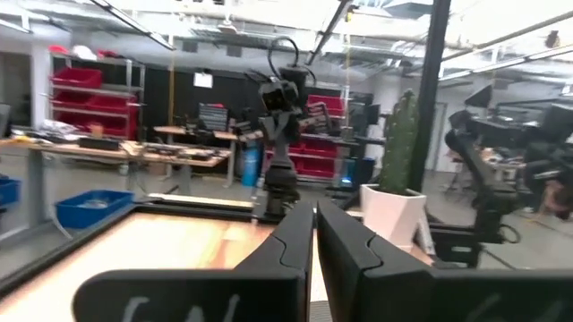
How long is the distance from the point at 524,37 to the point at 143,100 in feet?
19.01

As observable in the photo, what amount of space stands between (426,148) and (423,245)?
0.24 meters

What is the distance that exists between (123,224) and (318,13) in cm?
412.9

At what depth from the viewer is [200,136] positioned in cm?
410.5

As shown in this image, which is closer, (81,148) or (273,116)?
(273,116)

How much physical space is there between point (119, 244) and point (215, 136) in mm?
3903

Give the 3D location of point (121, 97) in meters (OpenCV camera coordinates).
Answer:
(-2.538, -1.011, 4.361)

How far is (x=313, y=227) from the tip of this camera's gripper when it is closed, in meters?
0.02

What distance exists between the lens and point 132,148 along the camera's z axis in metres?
2.13

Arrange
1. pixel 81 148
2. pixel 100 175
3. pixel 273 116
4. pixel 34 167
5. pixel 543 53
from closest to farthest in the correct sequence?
pixel 273 116, pixel 81 148, pixel 34 167, pixel 100 175, pixel 543 53

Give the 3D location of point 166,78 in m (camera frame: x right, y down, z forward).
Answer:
(-1.968, -1.382, 4.662)

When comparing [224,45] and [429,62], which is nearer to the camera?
[429,62]

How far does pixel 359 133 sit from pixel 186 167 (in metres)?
2.94

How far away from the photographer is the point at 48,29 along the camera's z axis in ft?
15.12

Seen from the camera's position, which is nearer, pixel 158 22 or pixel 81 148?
pixel 81 148

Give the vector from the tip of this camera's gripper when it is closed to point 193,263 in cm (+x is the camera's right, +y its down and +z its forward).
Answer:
(-18.4, 16.4, 41.9)

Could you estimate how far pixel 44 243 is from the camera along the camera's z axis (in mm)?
2217

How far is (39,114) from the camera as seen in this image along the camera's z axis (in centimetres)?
458.3

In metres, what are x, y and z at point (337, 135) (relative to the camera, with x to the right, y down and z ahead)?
(0.763, -0.446, 4.591)

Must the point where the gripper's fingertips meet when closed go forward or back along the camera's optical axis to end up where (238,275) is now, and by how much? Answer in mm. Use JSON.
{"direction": "back", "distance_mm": 75}

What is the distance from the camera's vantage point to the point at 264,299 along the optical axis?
0.115ft

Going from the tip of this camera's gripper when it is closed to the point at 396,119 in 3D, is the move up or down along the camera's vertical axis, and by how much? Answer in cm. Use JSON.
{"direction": "up", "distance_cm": 11.8}

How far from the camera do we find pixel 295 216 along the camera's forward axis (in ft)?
0.29

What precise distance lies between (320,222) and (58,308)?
457 mm

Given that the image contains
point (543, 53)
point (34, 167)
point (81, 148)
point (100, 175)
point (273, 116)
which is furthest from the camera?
point (543, 53)

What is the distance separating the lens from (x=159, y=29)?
4.78m

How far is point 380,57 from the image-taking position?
4819mm
